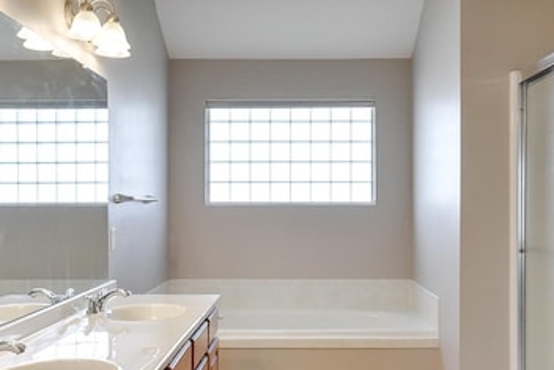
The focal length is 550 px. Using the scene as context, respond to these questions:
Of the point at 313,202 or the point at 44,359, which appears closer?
the point at 44,359

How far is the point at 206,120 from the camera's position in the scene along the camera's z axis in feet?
14.7

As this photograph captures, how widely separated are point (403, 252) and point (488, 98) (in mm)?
1675

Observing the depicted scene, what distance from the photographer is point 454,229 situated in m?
3.03

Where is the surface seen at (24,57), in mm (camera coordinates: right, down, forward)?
(-920, -459, 2093)

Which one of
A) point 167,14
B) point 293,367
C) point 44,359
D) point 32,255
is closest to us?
point 44,359

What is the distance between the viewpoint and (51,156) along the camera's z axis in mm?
2242

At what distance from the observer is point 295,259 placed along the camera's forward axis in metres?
4.33

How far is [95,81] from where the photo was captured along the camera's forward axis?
2.71 metres

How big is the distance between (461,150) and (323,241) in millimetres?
1654

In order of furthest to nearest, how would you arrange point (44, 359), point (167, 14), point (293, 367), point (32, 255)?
point (167, 14) > point (293, 367) > point (32, 255) > point (44, 359)

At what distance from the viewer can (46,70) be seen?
2.25 meters

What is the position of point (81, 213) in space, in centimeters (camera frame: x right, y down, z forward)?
(-89, 13, 252)

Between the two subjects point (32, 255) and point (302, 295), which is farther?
point (302, 295)

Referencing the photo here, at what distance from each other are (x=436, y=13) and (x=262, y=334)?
2321mm

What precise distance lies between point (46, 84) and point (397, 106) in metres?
2.83

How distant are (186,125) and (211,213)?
0.73 meters

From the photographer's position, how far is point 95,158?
8.78ft

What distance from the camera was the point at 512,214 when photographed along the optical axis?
2880 mm

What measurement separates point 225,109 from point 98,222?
2.04 metres

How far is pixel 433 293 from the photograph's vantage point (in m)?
3.52

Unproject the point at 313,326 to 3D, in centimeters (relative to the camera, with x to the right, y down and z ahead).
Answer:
(29, 109, 410)

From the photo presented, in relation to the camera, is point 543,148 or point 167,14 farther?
point 167,14
